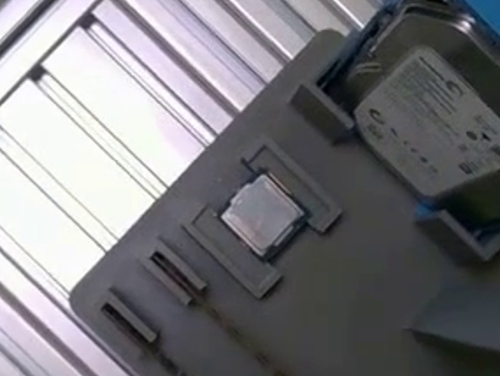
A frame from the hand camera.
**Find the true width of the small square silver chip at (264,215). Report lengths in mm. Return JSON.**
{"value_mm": 35}

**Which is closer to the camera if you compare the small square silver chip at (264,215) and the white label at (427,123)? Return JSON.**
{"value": "white label"}

